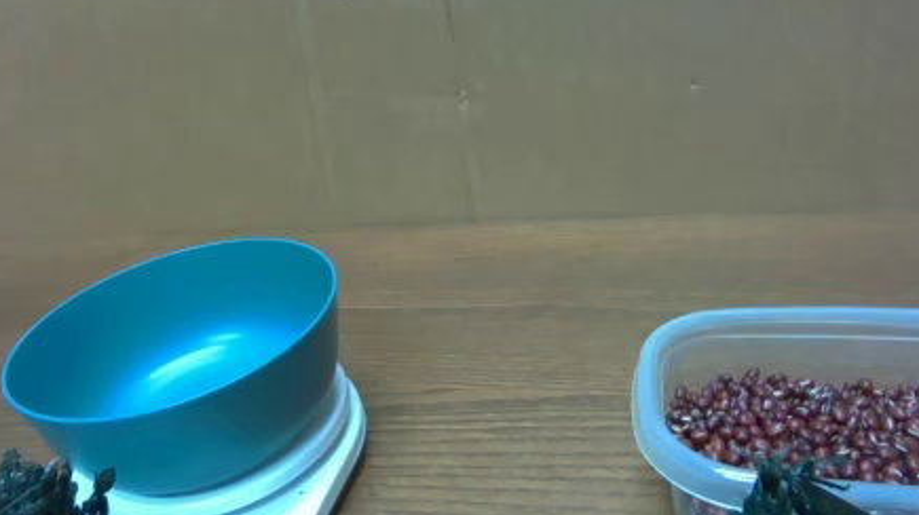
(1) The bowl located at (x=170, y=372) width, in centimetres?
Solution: I'd say 13.8 centimetres.
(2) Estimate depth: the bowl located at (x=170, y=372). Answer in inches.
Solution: About 16.2 inches.
